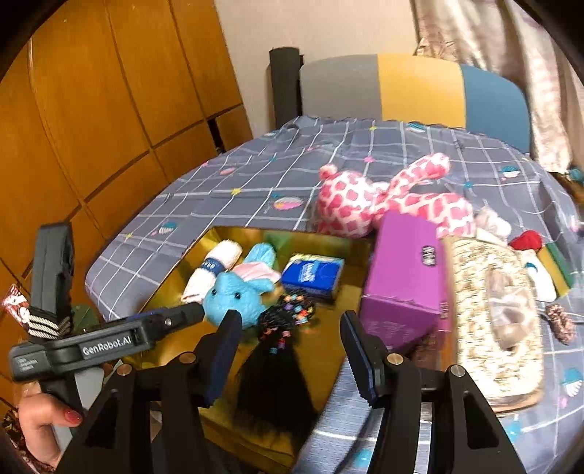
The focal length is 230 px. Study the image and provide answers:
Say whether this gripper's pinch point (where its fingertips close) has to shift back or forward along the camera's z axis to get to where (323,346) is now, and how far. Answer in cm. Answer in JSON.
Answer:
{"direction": "forward", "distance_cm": 11.4}

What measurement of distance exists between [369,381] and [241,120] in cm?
152.1

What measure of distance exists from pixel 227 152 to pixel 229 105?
0.589 metres

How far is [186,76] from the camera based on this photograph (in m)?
0.769

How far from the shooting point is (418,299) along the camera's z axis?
13.4 cm

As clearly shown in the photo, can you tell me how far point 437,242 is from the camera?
16.8 centimetres

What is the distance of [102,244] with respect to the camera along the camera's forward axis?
631 millimetres

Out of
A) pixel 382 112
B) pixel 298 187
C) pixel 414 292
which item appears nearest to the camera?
pixel 414 292

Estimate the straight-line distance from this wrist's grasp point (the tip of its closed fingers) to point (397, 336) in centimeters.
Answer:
10.1

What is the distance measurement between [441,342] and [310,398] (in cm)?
14.5

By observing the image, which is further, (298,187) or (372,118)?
(372,118)

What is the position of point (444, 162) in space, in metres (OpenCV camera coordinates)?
(0.210, -0.127, 0.235)

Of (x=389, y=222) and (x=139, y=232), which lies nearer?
(x=389, y=222)

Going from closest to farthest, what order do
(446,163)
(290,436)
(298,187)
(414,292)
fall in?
(414,292)
(290,436)
(446,163)
(298,187)

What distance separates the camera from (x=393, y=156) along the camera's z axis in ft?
1.788

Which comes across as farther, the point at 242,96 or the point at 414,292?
the point at 242,96

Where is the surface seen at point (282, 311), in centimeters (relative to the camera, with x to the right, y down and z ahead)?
(-0.8, 6.5, 25.3)

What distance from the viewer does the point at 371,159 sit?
0.556 meters

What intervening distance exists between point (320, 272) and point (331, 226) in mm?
78

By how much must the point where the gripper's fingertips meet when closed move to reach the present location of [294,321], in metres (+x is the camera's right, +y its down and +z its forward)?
(0.004, 0.040, 0.120)

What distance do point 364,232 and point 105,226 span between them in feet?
2.882

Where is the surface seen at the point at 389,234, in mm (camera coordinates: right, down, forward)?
(85, -18, 180)

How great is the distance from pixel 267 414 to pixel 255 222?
0.349 m

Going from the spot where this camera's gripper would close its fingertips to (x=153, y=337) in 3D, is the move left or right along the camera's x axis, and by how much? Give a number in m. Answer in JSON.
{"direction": "left", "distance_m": 0.086}

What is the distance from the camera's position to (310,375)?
0.221 metres

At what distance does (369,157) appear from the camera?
567mm

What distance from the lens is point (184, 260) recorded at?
341mm
